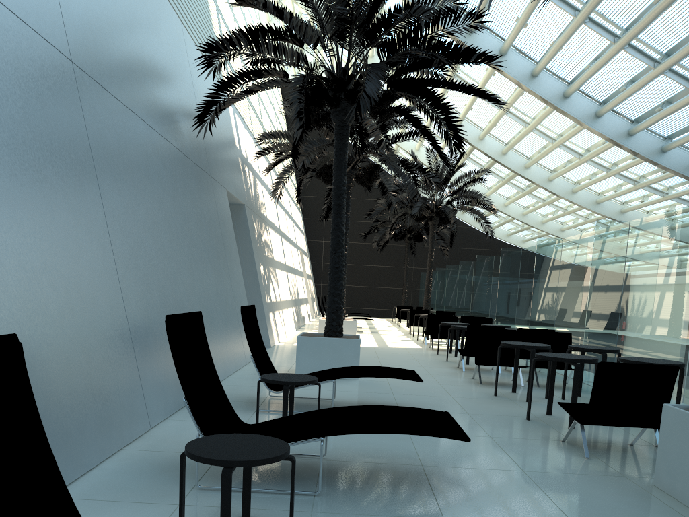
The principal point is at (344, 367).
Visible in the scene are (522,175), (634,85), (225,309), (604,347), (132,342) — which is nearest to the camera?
(132,342)

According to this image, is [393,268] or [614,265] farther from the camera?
[393,268]

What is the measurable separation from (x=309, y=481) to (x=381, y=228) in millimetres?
30763

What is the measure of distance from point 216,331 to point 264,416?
9.01ft

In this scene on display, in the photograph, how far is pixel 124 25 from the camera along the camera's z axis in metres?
6.69

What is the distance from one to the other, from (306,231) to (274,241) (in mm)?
16293

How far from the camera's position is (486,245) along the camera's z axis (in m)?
33.6

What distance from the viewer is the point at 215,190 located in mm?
10241

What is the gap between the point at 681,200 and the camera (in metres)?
18.1

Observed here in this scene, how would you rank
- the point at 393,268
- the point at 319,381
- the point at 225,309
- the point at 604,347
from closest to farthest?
the point at 319,381 < the point at 604,347 < the point at 225,309 < the point at 393,268

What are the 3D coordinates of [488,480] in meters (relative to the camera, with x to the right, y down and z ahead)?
(1.10, 0.86, 4.46)

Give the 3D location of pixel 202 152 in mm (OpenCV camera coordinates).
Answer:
(-2347, -3565, 9721)

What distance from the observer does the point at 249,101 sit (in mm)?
17456

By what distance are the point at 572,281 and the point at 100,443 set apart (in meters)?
9.27

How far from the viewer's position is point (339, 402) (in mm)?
7311

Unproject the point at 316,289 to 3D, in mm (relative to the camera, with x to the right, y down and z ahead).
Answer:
(-1621, -4561, 34064)

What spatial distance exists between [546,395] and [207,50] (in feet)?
21.6

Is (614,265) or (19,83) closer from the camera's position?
(19,83)

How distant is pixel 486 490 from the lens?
422cm

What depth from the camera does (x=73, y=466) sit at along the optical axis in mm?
3976

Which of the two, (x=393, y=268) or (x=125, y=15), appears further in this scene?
(x=393, y=268)

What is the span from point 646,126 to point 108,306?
1399 cm

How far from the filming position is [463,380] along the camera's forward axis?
9.90 meters
